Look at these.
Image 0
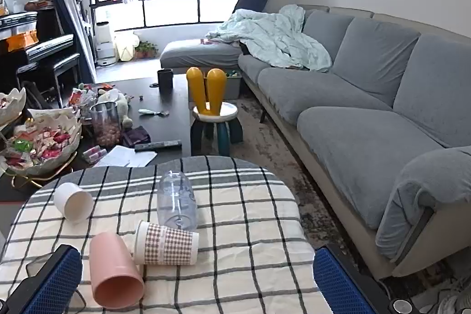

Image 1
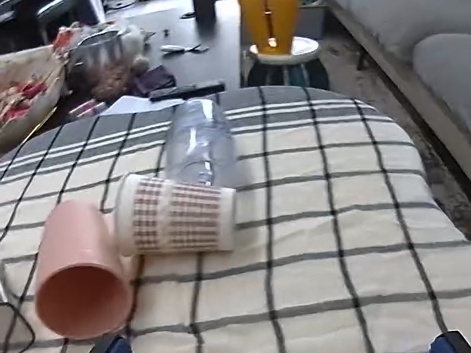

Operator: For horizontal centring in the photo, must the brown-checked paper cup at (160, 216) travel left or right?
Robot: right
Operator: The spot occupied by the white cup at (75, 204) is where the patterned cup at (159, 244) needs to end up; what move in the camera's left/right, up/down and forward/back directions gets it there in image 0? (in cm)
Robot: left: 17 / up: 4 / forward: 10
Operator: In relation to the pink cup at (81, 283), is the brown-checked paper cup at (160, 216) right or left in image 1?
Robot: right
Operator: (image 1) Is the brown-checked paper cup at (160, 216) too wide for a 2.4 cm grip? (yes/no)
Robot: yes
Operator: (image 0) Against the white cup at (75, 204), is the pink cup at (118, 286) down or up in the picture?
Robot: down
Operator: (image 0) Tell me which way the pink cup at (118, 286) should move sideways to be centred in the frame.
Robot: right
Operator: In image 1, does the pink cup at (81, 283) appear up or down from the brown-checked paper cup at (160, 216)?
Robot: down
